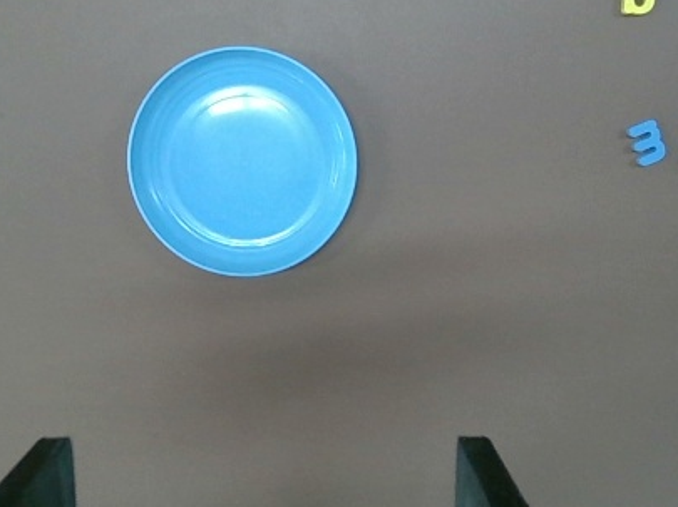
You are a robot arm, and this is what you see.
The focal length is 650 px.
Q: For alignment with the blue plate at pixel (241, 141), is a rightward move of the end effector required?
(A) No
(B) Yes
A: (A)
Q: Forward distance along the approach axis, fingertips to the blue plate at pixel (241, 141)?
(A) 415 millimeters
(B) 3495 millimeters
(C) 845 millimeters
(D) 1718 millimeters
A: (A)
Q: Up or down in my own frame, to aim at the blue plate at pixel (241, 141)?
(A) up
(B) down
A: (A)
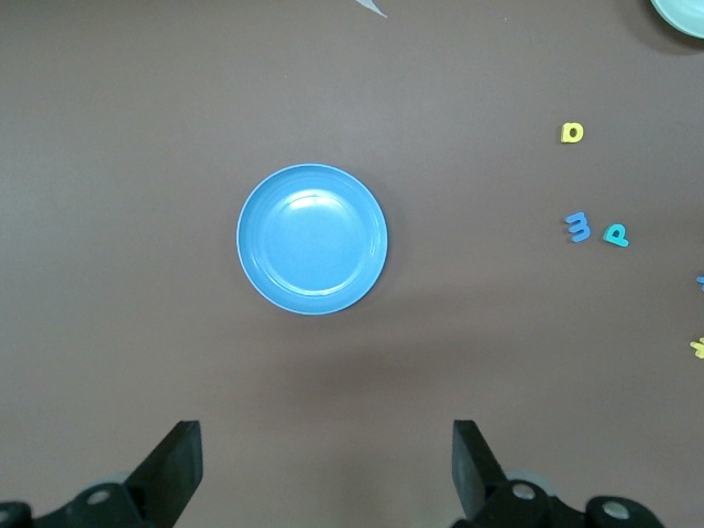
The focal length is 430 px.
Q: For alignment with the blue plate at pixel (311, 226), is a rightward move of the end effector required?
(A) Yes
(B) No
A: (B)
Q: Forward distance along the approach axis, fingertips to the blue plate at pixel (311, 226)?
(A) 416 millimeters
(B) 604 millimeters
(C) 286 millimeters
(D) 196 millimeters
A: (A)
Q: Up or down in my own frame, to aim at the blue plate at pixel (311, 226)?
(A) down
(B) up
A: (B)
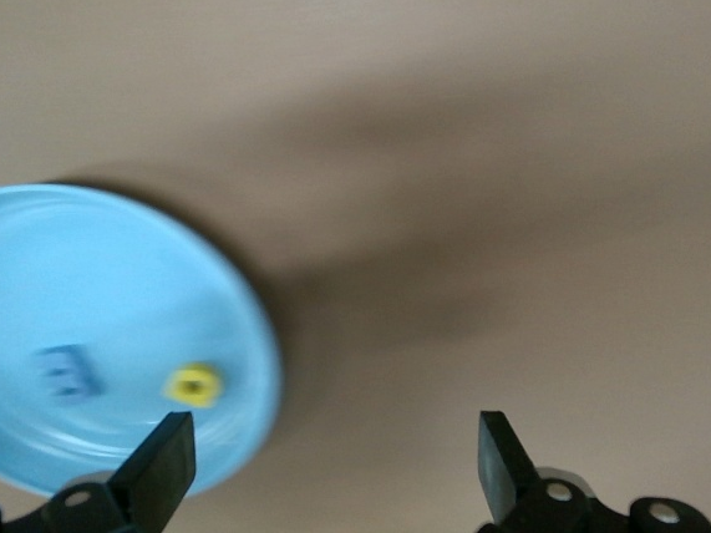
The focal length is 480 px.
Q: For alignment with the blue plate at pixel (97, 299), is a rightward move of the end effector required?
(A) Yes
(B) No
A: (B)
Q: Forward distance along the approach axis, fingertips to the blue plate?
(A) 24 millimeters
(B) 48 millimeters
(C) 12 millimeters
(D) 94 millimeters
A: (D)
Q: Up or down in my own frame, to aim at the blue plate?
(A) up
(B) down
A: (A)
